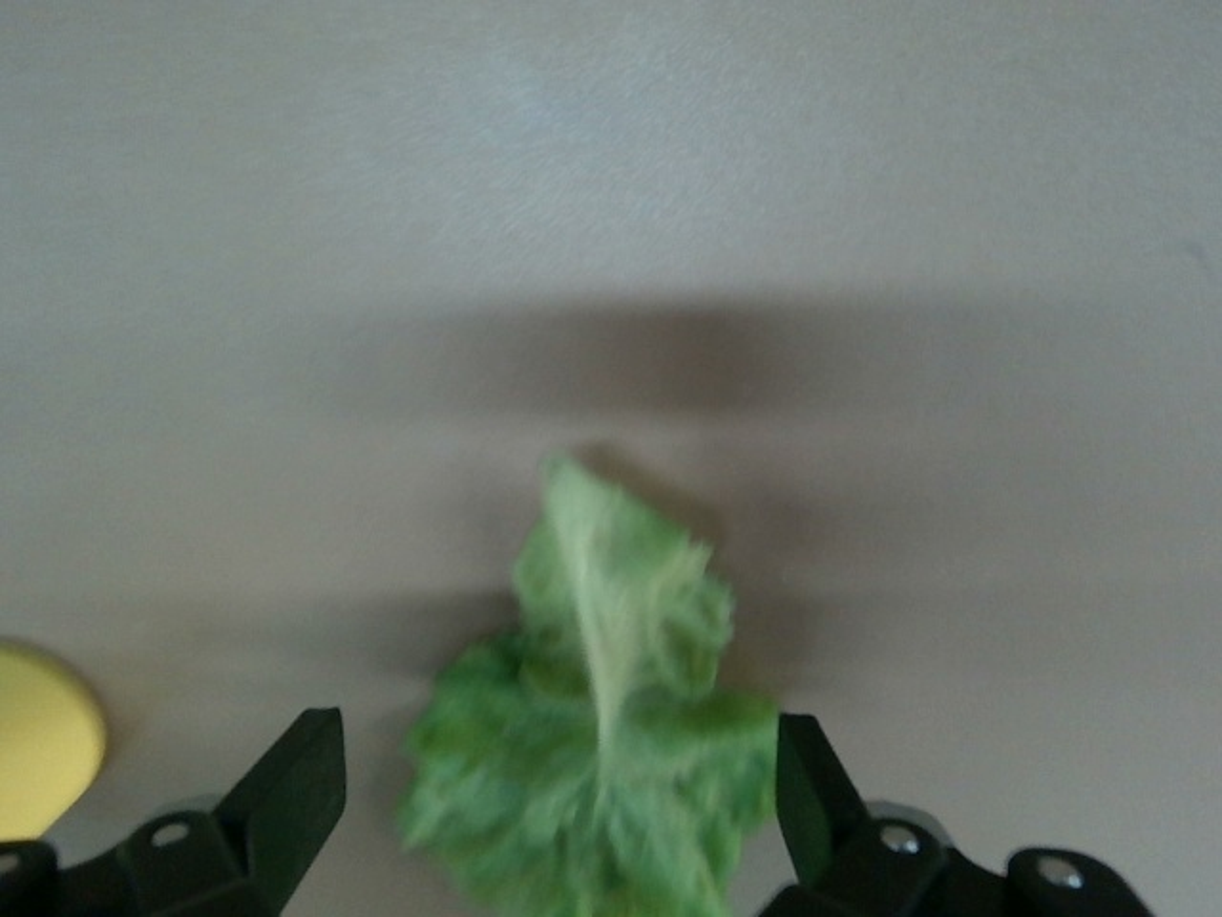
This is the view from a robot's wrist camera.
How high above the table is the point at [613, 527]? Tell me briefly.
Its height is 2.9 cm.
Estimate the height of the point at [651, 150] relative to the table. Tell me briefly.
It's 0.0 cm up.
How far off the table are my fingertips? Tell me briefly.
The tips are 5.7 cm up.
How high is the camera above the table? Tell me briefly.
The camera is at 19.7 cm.
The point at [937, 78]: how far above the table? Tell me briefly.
It's 0.0 cm up.
